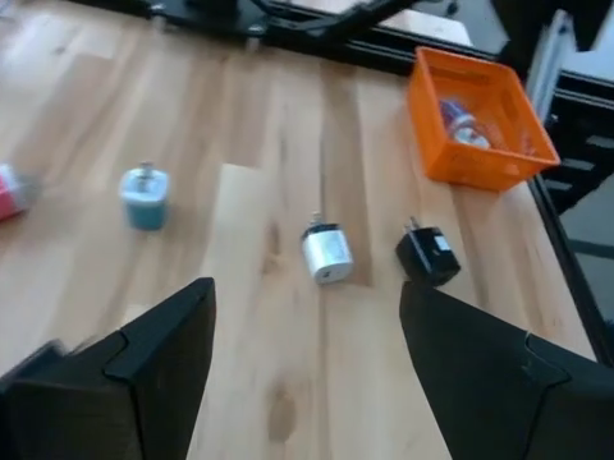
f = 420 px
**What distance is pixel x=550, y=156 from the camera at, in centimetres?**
39.3 cm.

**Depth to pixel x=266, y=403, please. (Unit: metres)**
0.254 m.

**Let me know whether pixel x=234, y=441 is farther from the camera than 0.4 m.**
No.

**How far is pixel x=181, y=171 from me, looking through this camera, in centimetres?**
34.2 cm.

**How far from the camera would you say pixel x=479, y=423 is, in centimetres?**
7.7 cm.

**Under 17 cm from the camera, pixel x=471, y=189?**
No.

